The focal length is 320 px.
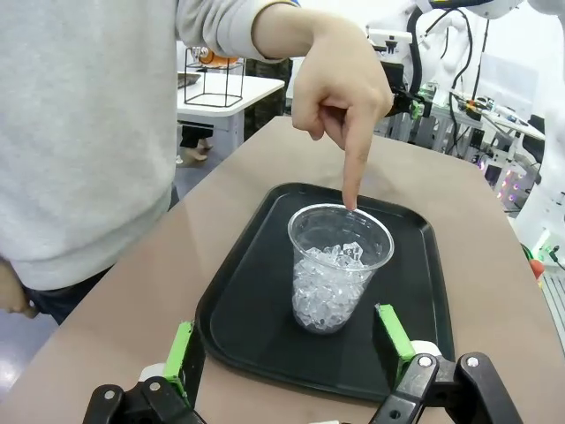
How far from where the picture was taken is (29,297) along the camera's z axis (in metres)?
0.40

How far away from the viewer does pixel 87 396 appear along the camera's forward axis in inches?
8.59

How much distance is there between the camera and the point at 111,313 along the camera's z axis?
0.954 feet

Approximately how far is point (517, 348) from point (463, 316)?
0.300 ft

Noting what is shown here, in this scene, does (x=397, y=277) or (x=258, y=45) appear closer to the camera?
(x=258, y=45)

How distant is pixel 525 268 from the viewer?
42.6 cm

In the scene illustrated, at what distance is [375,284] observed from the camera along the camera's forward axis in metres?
0.37

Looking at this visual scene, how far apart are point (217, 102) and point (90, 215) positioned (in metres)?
0.63

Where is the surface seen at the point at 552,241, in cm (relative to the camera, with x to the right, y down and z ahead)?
(64.9, 2.9, 60.2)

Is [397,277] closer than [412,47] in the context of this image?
Yes

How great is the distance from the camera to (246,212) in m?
0.46

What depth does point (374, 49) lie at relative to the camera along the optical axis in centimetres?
48.7

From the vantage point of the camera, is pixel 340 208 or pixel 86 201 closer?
pixel 340 208

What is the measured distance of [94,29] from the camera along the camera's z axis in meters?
0.25

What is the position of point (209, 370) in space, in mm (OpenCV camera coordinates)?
(-73, 126, 261)

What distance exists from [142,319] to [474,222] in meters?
0.54

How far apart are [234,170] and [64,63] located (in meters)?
0.34

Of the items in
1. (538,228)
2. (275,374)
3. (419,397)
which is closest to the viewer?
(419,397)

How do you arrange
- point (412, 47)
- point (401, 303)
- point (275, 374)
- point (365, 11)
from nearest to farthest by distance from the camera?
point (275, 374)
point (401, 303)
point (412, 47)
point (365, 11)

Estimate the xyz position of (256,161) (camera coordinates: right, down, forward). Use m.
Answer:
(-0.066, -0.129, 0.586)

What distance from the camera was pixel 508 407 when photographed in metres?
0.07

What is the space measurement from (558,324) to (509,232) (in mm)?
243

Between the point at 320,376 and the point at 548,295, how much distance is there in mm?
617
